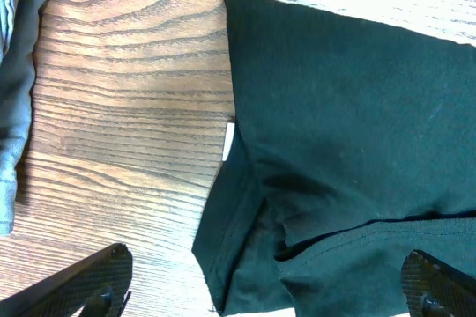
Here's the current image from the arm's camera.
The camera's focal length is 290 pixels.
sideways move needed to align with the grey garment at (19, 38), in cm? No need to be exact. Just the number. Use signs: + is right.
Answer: -14
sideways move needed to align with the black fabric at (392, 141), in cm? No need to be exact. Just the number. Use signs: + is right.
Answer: +7
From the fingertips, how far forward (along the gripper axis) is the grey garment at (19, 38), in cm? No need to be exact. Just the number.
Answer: 10
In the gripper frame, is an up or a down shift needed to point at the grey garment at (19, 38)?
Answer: up
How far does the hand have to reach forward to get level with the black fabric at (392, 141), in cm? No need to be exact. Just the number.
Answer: 9
